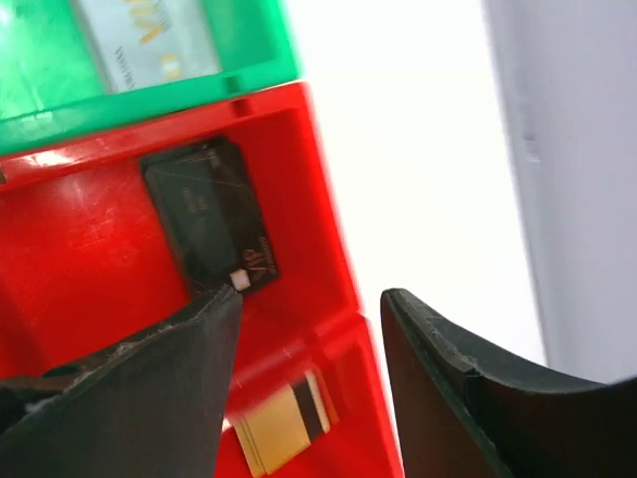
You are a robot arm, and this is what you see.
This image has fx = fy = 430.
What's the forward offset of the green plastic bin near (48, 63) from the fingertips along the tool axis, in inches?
The green plastic bin near (48, 63): 4.1 inches.
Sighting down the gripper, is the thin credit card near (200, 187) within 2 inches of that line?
Nope
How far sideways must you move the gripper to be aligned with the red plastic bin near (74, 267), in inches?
Roughly 4.7 inches left.
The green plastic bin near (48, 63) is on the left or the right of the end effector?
Looks like left.
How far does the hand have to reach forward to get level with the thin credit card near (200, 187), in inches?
Roughly 3.5 inches.
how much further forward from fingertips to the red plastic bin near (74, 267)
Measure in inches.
Roughly 1.7 inches.
